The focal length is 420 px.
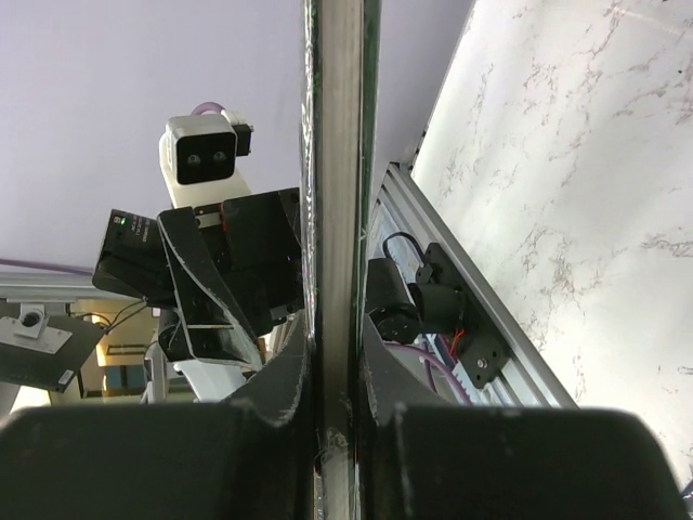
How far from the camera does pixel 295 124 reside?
65.4cm

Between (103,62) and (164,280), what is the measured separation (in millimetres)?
375

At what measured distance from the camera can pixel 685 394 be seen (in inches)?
11.30

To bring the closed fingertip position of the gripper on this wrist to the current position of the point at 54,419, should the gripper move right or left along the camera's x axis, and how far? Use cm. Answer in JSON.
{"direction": "left", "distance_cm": 2.2}

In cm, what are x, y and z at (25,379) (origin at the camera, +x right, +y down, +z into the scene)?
(-47.9, 17.8, 62.9)

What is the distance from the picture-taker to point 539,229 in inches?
16.40

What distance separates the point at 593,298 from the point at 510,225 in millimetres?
126

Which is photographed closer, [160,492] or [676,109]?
[160,492]

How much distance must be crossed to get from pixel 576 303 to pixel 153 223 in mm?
370

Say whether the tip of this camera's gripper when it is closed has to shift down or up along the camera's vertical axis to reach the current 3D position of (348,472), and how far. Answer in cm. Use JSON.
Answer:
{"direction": "down", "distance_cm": 3.4}

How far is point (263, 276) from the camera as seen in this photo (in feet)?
0.95

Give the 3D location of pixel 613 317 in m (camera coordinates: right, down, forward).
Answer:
(0.217, 0.046, 0.339)

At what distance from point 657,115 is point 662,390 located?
20.2 cm

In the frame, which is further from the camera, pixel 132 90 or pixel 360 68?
pixel 132 90

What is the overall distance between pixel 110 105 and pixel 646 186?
2.063ft

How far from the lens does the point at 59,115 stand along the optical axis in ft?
1.87

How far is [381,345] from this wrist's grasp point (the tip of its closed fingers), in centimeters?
4.0

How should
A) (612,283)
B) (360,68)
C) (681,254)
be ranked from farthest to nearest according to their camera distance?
(612,283) → (681,254) → (360,68)

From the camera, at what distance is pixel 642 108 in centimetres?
32.3

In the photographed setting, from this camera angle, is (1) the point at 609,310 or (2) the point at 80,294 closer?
(1) the point at 609,310

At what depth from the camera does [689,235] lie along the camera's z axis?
0.949ft

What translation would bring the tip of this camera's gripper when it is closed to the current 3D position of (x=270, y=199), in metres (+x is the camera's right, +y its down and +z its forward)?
(-0.051, -0.064, 0.154)

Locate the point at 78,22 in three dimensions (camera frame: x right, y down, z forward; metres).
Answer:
(-0.324, -0.291, 0.510)

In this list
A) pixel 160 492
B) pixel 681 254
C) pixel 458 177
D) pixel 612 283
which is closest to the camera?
pixel 160 492

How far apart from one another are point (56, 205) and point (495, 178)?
0.64 meters

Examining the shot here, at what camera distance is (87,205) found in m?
0.66

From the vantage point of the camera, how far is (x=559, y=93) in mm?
400
